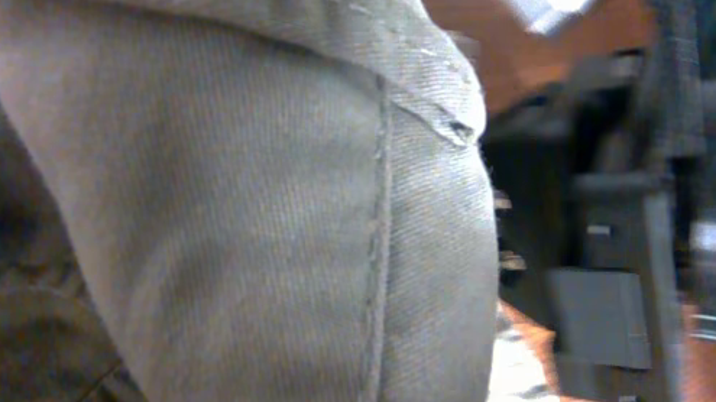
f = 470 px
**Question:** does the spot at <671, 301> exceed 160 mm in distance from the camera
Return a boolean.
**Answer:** false

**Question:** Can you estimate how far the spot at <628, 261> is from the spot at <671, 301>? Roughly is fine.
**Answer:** 12 mm

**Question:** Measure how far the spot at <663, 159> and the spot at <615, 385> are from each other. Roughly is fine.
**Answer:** 52 mm

